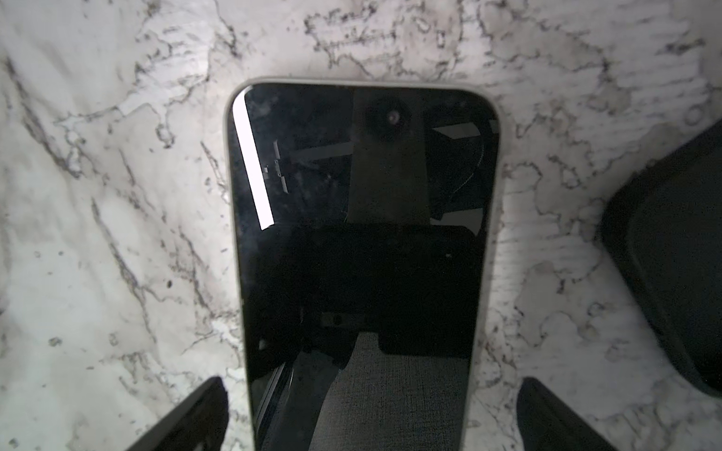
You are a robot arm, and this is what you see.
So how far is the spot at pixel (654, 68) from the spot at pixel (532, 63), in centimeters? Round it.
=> 3
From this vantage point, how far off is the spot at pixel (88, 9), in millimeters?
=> 85
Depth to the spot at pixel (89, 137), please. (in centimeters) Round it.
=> 9
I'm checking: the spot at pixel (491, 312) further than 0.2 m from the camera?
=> nope
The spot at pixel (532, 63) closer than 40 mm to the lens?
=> nope
